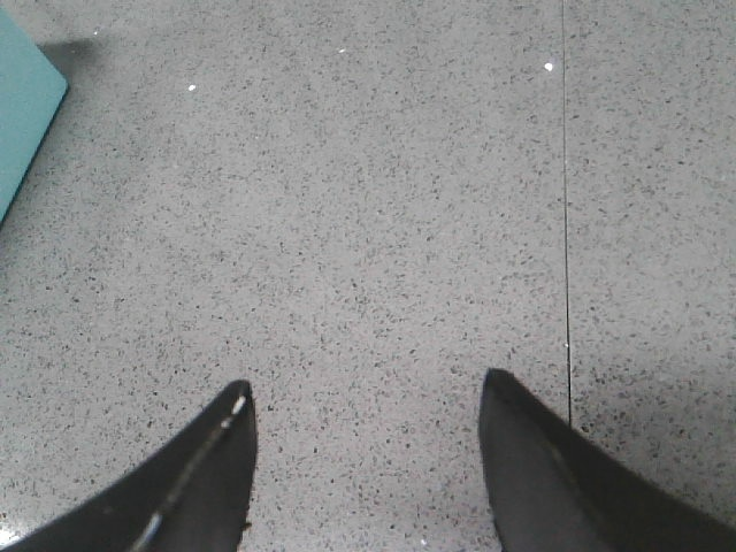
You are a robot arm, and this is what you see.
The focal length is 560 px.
1. From this vantage point, how far off is the surface at (151, 190)? Answer in a sentence.
Its depth is about 420 mm.
2. Between the surface at (107, 404) and the surface at (600, 345), what's closest to the camera? Answer in a sentence.
The surface at (600, 345) is nearer.
3. depth from camera for the surface at (511, 313)
Answer in a sentence.
Its depth is about 305 mm.
4. distance camera the surface at (547, 38)
Tell me briefly.
Somewhere near 377 mm.
5. Find the distance between the surface at (405, 105) and the camera. Tell me briefly.
Around 387 mm.
